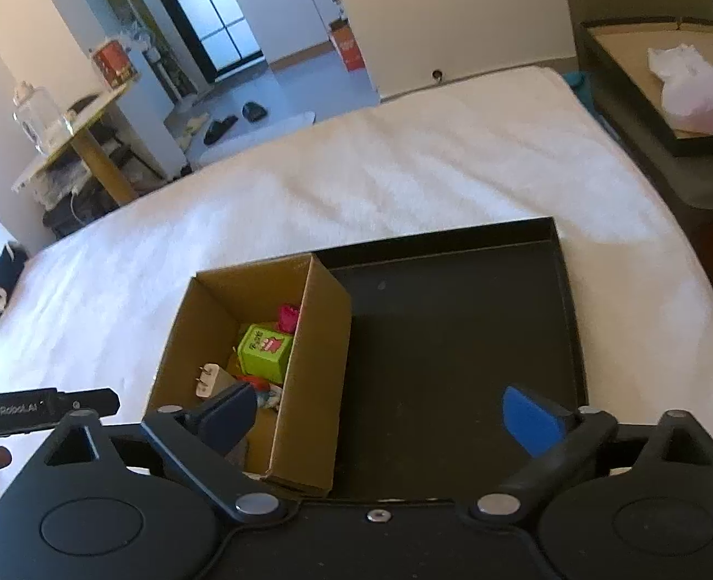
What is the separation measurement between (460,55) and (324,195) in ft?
4.208

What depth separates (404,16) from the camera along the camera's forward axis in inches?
52.65

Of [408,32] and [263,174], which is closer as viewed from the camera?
[263,174]

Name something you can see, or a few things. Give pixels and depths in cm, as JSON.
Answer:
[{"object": "black tray", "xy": [569, 309], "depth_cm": 32.8}]

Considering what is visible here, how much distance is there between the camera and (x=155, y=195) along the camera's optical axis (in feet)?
2.878

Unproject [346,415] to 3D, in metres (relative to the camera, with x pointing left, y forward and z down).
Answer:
(0.010, 0.367, 0.116)

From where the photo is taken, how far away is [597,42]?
51.8 centimetres

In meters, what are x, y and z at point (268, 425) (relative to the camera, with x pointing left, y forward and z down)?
(0.087, 0.376, 0.131)

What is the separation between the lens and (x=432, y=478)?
0.998 ft

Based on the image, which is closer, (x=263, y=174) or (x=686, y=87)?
(x=686, y=87)

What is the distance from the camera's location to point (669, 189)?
1.326 ft

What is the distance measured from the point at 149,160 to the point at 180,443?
2095 mm

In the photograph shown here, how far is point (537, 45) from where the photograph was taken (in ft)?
4.530

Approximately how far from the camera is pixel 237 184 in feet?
2.407

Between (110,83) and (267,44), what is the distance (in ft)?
6.141

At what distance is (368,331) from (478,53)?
5.033 ft

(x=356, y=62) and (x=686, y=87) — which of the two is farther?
(x=356, y=62)

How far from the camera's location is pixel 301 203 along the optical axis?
61.2 centimetres
